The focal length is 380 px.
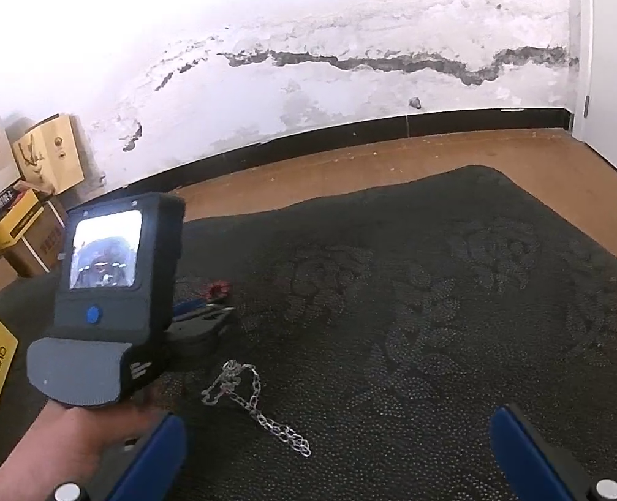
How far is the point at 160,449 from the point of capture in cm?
8.9

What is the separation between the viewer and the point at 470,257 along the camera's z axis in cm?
31.6

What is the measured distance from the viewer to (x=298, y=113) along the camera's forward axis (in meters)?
1.493

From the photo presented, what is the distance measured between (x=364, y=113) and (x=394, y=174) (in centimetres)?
34.4

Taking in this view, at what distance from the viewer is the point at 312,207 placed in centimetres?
43.5

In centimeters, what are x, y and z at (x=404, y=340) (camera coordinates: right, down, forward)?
(7.1, 6.6, 26.5)

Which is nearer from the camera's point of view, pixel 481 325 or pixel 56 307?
pixel 56 307

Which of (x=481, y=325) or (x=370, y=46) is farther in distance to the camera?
(x=370, y=46)

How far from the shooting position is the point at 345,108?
4.849ft

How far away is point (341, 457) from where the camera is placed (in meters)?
0.207

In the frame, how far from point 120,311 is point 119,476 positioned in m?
0.124

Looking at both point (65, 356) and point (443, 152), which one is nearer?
point (65, 356)

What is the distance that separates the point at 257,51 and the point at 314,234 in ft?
4.047

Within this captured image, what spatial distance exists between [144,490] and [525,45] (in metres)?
1.783

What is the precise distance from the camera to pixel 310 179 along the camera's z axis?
56.42 inches

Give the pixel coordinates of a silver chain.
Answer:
(252, 403)

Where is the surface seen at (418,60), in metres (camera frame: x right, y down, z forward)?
(0.422, -0.787, 1.341)

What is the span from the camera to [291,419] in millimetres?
237
